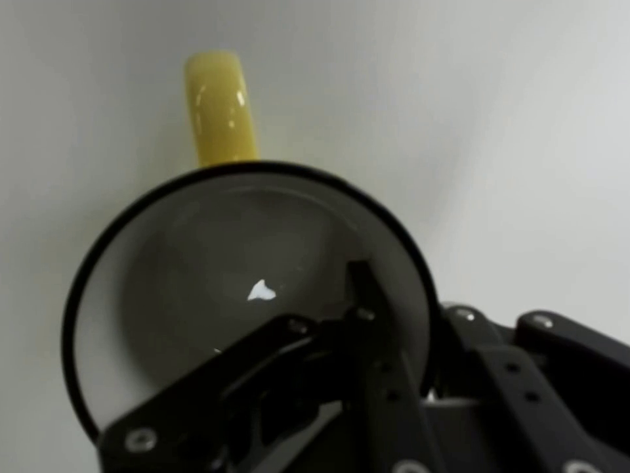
From this vantage point, how far off is point (35, 85)? (in millimetres)
175
What depth would a depth sensor at the camera report for point (252, 104)? (in millimetres)
188
How far from the camera would you say the handle at (221, 109) is? (in millimetres)
174
Has point (233, 233) got more than 80 mm of space between it and the camera?
yes
Tell me the distance between the camera and point (121, 163). (in millimetres)
185
